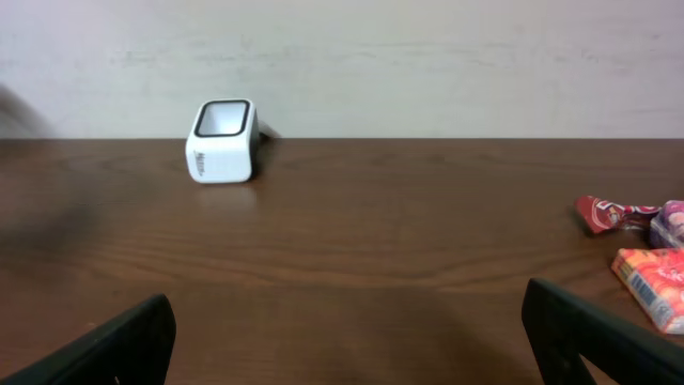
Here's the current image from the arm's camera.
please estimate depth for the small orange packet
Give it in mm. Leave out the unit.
289

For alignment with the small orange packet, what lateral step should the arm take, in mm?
260 to the right

